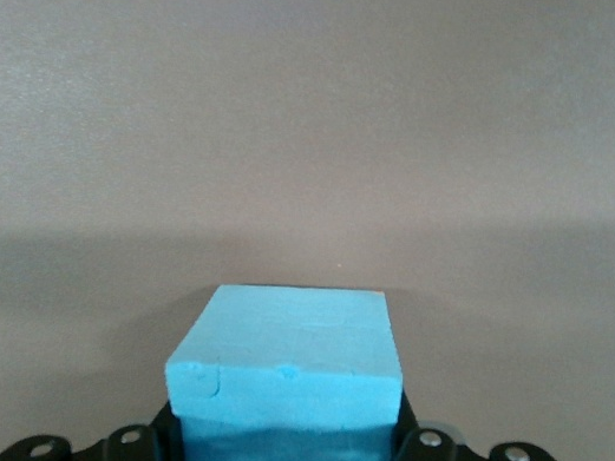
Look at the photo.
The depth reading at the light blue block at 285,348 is 5 inches.
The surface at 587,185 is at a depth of 7 inches.
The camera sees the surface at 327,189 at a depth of 7 inches.
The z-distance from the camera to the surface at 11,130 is 7 inches.
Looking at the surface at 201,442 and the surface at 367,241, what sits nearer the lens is the surface at 201,442.
